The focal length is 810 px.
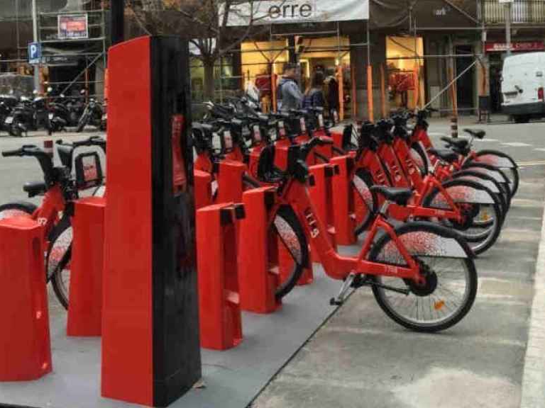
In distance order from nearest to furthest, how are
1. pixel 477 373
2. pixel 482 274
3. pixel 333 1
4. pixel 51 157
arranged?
pixel 477 373, pixel 51 157, pixel 482 274, pixel 333 1

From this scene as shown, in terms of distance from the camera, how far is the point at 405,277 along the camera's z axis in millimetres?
5198

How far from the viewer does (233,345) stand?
5.00 meters

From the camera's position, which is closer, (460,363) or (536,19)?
(460,363)

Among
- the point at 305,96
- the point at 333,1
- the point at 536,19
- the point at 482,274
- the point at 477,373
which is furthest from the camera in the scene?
the point at 536,19

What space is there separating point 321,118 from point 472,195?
4.26 meters

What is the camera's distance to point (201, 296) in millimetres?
4911

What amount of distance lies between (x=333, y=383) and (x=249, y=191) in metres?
1.77

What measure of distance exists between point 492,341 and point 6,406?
9.46ft

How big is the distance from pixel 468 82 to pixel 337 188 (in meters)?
27.8

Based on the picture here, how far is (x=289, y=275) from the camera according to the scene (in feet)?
19.3

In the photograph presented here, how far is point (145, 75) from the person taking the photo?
3.99 m

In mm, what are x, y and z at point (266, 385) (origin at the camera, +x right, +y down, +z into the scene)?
(-32, 987, 4409)

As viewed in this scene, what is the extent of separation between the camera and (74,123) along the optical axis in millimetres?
28771

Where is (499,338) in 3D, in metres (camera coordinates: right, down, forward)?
(1.44, 0.85, 5.12)

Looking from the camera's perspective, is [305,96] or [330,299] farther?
[305,96]

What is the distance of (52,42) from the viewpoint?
31.9 meters

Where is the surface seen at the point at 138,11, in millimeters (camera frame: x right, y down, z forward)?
(-4449, -6378, 27017)

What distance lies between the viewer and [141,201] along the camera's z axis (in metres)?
4.05

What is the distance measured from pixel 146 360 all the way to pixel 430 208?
364cm

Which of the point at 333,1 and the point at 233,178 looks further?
the point at 333,1

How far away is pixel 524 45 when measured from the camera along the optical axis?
34045 millimetres

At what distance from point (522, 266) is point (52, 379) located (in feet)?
13.6
